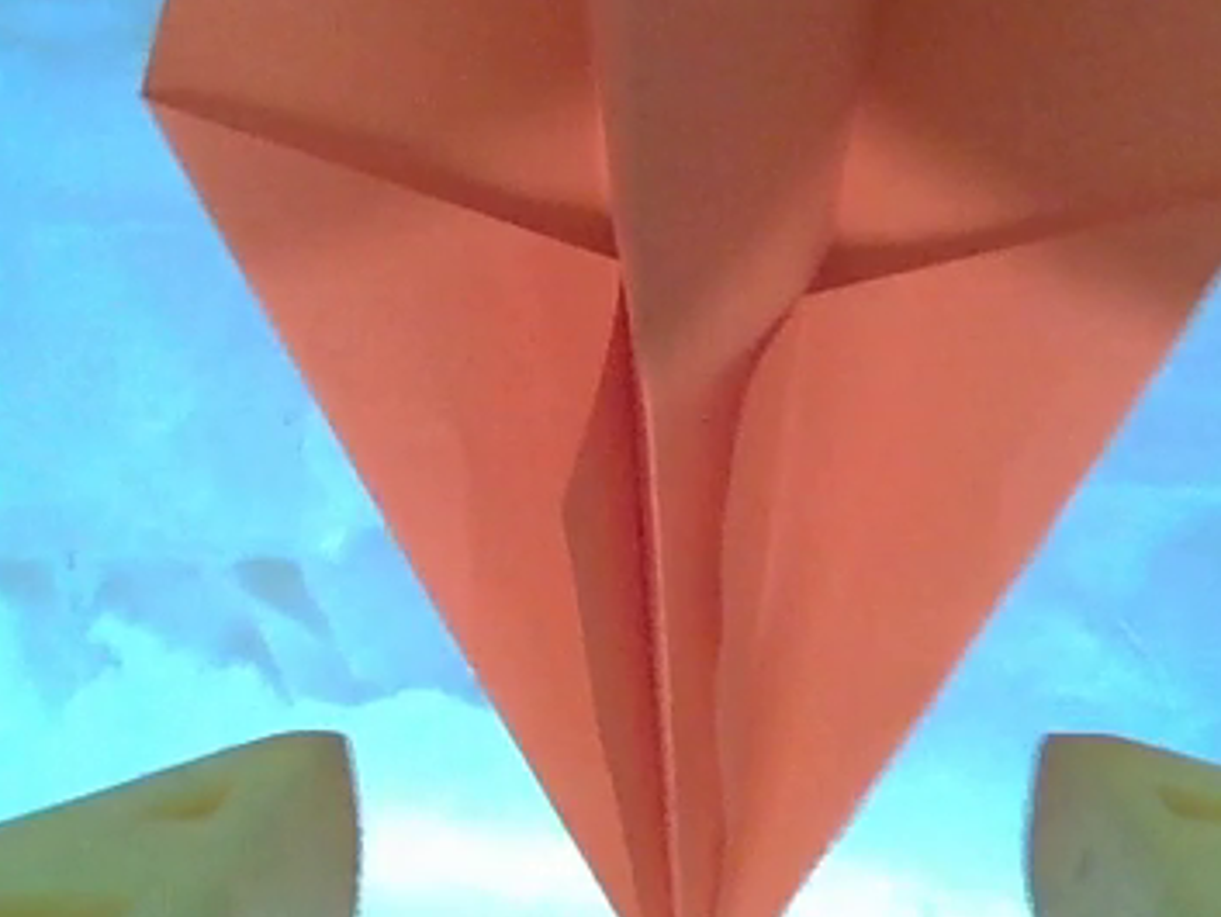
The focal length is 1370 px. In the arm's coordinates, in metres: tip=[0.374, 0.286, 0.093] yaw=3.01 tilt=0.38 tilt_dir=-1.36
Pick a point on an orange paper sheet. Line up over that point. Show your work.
Orange paper sheet: at (831, 15)
Where the gripper would land: (759, 574)
Offset right in the picture ≈ 0.008 m
Offset up in the picture ≈ 0.057 m
Picture right, in the arm's axes = (cos(yaw), sin(yaw)) = (cos(3.01), sin(3.01)) = (-0.991, 0.131)
Picture up, in the arm's axes = (-sin(yaw), cos(yaw)) = (-0.131, -0.991)
Move = offset right × picture right + offset up × picture up = 0.008 × (-0.991, 0.131) + 0.057 × (-0.131, -0.991) = (-0.015, -0.055) m
Goal = tip + move = (0.374, 0.286) + (-0.015, -0.055) = (0.359, 0.231) m
Distance to move = √((-0.015)² + (-0.055)²) = 0.057 m
Lined up before moving (within 0.02 m)? 0.057 ≥ 0.02, so no
